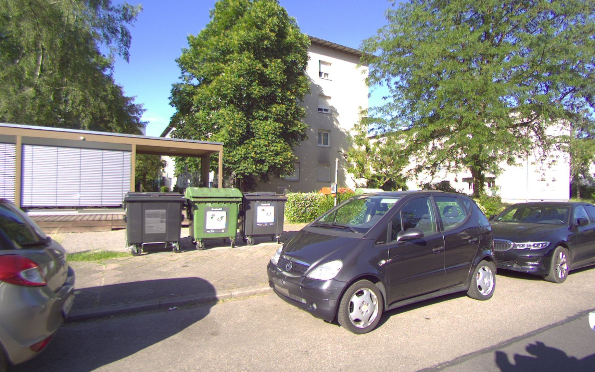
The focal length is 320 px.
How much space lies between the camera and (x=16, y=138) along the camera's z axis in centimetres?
970

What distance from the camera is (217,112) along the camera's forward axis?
60.0 ft

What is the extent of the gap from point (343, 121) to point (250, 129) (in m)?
12.0

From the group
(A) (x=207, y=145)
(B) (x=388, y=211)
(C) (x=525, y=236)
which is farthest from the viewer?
(A) (x=207, y=145)

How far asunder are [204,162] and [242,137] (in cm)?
437

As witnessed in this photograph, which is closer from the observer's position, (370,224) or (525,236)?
(370,224)

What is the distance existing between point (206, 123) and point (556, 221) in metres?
16.2

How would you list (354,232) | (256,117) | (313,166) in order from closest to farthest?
1. (354,232)
2. (256,117)
3. (313,166)

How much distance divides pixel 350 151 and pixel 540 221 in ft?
60.9

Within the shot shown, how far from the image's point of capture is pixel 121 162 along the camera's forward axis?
36.4 feet

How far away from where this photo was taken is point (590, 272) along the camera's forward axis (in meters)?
6.42

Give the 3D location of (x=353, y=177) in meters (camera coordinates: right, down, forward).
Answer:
(4.97, -0.73, 28.42)

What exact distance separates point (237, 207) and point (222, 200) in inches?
26.7

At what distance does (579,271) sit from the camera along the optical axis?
649cm

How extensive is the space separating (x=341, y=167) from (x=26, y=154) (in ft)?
71.3

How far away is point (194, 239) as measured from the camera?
7.51 m

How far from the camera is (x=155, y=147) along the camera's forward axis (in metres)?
14.2

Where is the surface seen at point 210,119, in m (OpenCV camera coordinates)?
(-4.89, -3.59, 17.93)

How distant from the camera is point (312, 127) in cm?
2632

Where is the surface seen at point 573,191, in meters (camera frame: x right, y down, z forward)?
(47.27, 0.85, 55.18)

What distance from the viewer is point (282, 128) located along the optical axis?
20.5 metres

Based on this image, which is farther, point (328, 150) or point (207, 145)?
point (328, 150)

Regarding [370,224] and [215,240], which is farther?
[215,240]
